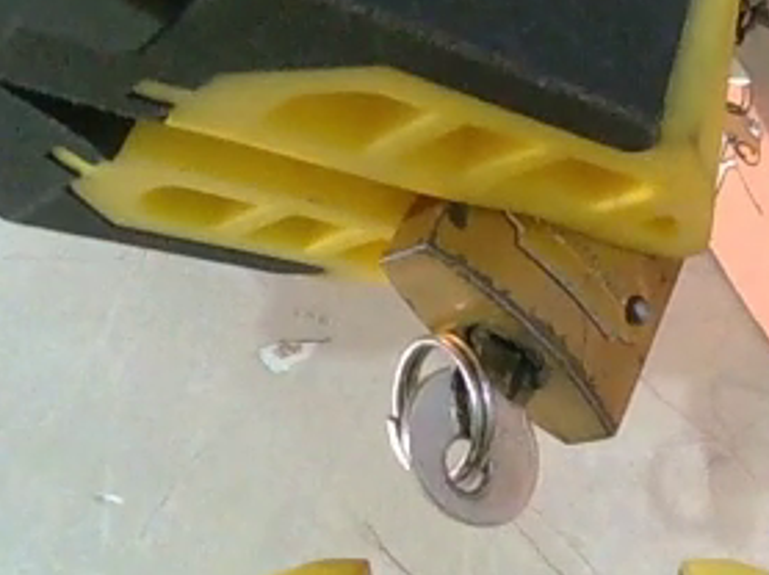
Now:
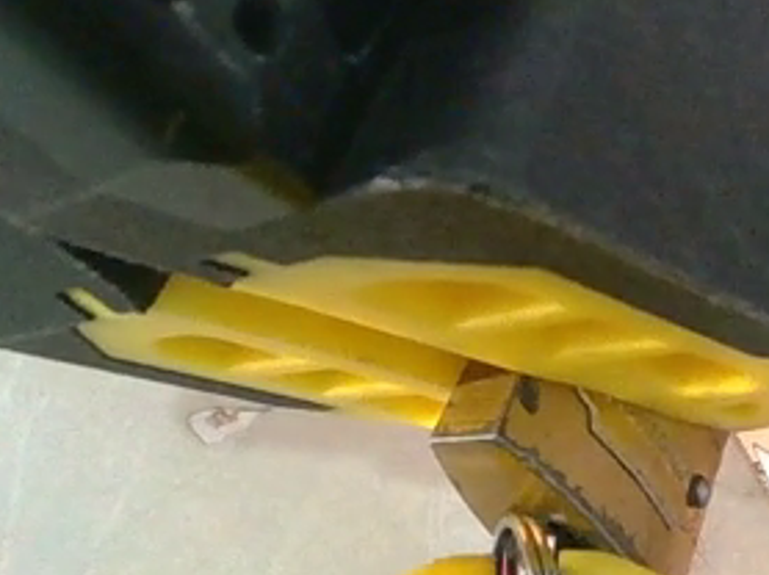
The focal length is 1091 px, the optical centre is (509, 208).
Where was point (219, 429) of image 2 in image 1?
[285, 360]
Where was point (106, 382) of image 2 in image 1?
[186, 326]
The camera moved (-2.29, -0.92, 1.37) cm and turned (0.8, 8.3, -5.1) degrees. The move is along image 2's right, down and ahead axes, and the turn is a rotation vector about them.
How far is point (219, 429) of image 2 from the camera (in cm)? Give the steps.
Same point in image 1: (285, 360)
Lens distortion: small
Corrected for the turn = (285, 360) rotated by (-0.8, -8.3, 5.1) degrees = (99, 354)
Shift in x = 99 − 219 = -120 px
Pixels from centre = 99 − 509 = -410 px
Depth = (focal length × move right − pixels from centre × move ahead) ÷ shift = (1091 × (-2.29) − (-410) × 1.37) ÷ (-120) = (-2498.39 − (-561.7)) ÷ (-120) = -1936.69 ÷ (-120) = 16.1 cm
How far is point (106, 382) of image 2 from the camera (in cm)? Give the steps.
Same point in image 1: (186, 326)
Lens distortion: small
Corrected for the turn = (186, 326) rotated by (-0.8, -8.3, 5.1) degrees = (-6, 310)
Shift in x = -6 − 106 = -112 px
Pixels from centre = -6 − 509 = -515 px
Depth = (focal length × move right − pixels from centre × move ahead) ÷ shift = (1091 × (-2.29) − (-515) × 1.37) ÷ (-112) = (-2498.39 − (-705.55)) ÷ (-112) = -1792.84 ÷ (-112) = 16.0 cm
